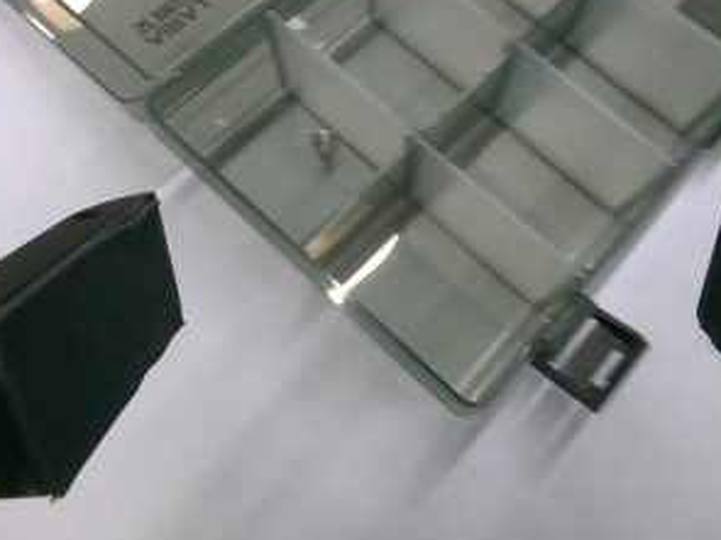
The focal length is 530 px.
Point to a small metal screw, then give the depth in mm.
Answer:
(321, 145), 194 mm

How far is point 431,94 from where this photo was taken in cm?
20.7

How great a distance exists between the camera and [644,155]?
15.8cm

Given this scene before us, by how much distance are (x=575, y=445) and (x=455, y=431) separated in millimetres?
40

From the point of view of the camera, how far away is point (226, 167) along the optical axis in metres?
0.198

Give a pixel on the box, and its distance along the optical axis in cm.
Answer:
[477, 164], 19.8 cm

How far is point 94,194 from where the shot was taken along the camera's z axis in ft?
0.641

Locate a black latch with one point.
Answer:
(587, 362)

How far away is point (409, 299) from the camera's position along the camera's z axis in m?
0.184

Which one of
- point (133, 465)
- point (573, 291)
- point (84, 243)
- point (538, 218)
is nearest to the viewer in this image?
point (84, 243)

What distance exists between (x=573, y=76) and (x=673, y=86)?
0.038 meters

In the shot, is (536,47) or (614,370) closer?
(614,370)

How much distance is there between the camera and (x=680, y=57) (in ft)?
0.586

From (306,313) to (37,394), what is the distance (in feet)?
0.403

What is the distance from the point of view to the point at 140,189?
0.643ft

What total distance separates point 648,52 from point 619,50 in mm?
12

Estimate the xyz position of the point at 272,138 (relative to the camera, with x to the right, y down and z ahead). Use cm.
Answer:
(-3.2, -4.9, 20.1)

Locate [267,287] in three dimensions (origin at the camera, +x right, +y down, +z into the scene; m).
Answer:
(-0.031, 0.006, 0.186)

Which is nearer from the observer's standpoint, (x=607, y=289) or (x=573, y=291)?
(x=573, y=291)

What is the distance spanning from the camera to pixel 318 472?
16.9cm
